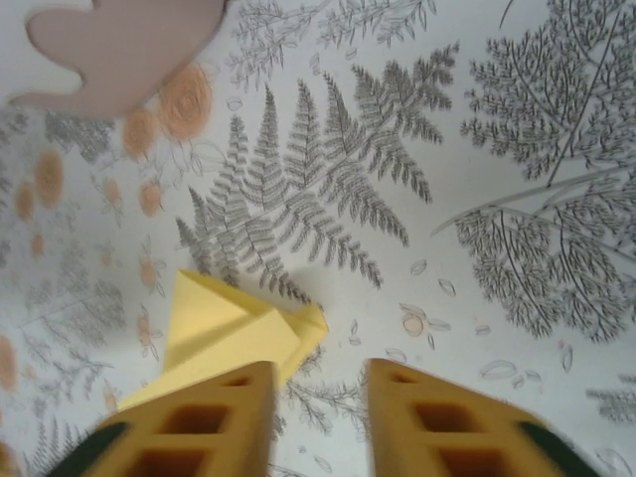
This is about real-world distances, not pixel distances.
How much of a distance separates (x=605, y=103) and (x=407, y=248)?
74 mm

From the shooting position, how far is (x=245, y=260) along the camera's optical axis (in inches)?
7.37

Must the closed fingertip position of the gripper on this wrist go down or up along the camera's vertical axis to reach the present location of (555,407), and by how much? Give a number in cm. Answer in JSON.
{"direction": "down", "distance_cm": 2.0}

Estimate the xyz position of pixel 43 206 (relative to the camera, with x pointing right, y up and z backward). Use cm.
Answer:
(-20.4, 2.3, -28.6)

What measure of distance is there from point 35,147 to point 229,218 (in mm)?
202

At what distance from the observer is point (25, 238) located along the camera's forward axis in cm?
30.2

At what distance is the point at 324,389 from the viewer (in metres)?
0.167

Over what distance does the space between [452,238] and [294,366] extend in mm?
86

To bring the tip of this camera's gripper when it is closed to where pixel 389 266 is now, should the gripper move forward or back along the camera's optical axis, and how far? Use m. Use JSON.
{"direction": "forward", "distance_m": 0.057}

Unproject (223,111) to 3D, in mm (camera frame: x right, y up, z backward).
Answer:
(-47, 62, -191)

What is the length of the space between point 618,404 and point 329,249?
0.107 m

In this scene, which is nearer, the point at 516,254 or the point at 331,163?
the point at 516,254

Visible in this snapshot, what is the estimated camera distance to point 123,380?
24.3cm

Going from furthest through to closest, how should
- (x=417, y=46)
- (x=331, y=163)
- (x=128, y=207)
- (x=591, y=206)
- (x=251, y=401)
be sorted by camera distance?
(x=128, y=207)
(x=331, y=163)
(x=417, y=46)
(x=591, y=206)
(x=251, y=401)

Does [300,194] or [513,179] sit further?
[300,194]

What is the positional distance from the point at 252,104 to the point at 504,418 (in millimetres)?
161

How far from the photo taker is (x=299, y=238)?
171mm

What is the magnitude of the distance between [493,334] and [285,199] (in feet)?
0.323

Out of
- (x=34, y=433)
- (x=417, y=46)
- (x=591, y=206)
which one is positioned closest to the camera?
(x=591, y=206)

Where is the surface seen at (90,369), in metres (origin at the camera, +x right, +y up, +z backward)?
(-0.154, -0.089, -0.261)

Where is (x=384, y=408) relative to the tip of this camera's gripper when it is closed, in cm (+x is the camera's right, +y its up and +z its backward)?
(1.1, 0.2, 2.1)

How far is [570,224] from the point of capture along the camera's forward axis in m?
0.119

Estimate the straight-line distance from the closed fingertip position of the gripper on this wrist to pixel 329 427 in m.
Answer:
0.087

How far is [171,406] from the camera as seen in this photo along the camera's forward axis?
70 millimetres

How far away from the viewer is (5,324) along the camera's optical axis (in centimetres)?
32.6

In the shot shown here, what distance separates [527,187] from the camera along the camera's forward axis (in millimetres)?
125

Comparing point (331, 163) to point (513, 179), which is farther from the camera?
point (331, 163)
